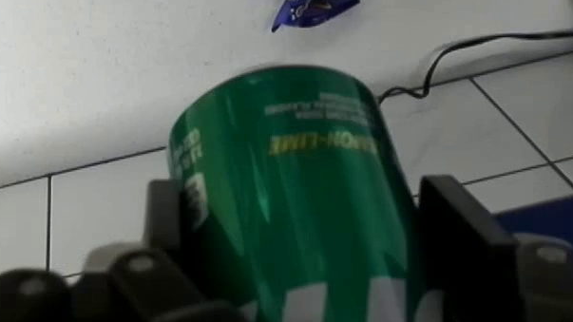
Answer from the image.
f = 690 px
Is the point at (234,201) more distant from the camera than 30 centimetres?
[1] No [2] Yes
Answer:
1
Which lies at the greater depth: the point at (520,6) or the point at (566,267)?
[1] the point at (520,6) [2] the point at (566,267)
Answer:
1
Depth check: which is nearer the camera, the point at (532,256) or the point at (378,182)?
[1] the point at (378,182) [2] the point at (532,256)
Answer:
2
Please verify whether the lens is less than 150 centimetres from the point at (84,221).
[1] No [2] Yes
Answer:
2
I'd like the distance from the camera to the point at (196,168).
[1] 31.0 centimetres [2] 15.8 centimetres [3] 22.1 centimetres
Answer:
2
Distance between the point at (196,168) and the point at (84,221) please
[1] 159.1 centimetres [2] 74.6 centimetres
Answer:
2
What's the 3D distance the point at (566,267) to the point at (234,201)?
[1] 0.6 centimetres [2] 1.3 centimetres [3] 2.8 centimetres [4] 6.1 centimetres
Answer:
4
